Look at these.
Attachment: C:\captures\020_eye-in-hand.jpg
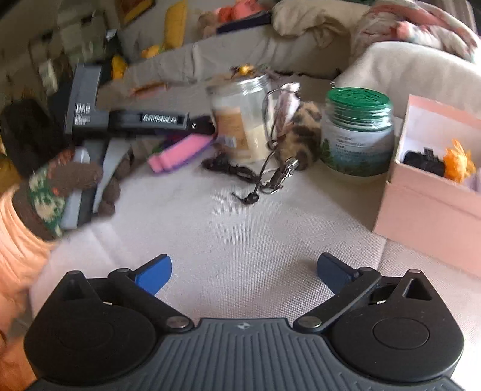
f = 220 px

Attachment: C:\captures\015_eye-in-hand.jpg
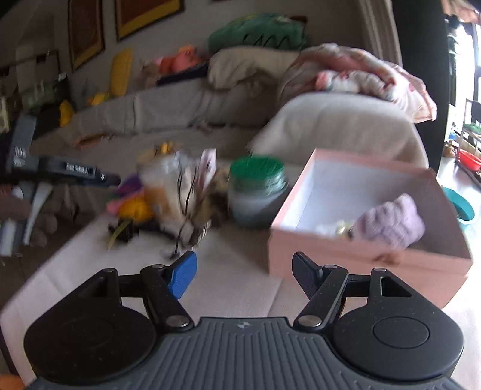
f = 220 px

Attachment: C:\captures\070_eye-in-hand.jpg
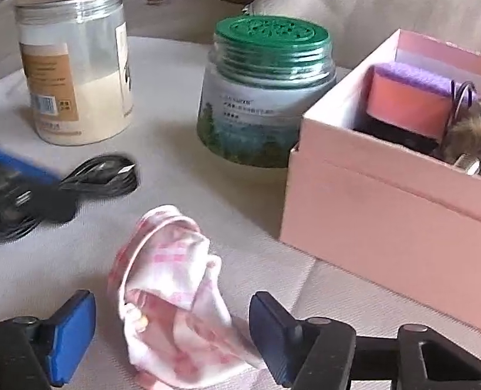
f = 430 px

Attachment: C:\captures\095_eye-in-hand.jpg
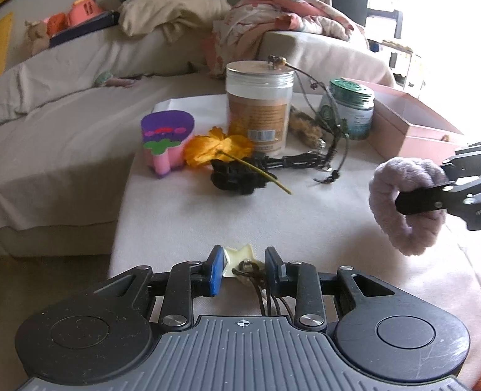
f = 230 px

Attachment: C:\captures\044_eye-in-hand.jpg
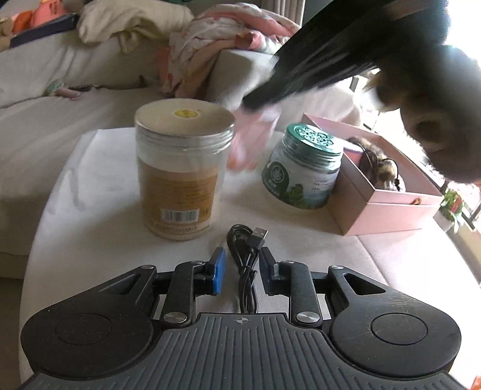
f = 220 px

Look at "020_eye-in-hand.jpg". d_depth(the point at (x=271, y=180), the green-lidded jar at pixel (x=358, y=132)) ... 0.055 m
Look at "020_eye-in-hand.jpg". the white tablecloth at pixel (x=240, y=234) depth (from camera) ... 0.196 m
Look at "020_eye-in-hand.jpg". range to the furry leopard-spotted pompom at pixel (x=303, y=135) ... 0.248 m
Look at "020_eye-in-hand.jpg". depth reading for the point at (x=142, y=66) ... 1.513 m
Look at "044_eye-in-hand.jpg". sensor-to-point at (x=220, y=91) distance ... 0.465 m
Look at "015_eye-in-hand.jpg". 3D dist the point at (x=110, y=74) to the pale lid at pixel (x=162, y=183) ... 1.739 m
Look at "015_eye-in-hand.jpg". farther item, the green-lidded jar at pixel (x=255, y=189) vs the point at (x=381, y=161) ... The point at (x=381, y=161)
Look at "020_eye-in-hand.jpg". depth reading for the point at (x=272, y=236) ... 0.188 m
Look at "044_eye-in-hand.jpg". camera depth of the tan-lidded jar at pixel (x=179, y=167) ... 0.142 m
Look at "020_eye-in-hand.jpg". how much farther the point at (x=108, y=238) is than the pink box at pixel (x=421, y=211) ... 0.105 m
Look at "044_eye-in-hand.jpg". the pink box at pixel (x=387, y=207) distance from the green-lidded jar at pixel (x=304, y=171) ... 0.112 m
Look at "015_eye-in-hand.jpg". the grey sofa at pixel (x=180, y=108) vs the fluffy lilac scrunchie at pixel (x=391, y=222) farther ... The grey sofa
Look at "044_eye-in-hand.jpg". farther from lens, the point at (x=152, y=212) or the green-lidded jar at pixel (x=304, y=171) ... The green-lidded jar at pixel (x=304, y=171)
